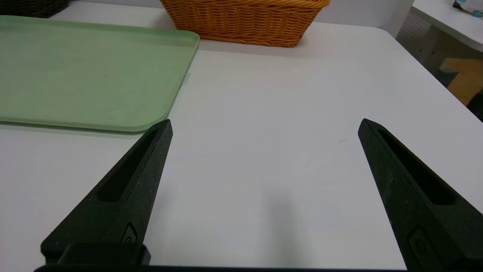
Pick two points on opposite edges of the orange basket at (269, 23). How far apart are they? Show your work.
Physical span ≈ 23.5 cm
Edges: (174, 23), (310, 23)
Span in pixels = 310 - 174 = 136 px
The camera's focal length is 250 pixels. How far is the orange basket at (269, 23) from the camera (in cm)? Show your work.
Distance = focal length · physical span / span in pixels = 250 · 23.5 / 136 = 43.2 cm
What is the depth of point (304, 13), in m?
0.386
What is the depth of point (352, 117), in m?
0.307
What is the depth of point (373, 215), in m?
0.207
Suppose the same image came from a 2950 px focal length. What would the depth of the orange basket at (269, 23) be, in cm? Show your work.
Distance = focal length · physical span / span in pixels = 2950 · 23.5 / 136 = 509.7 cm
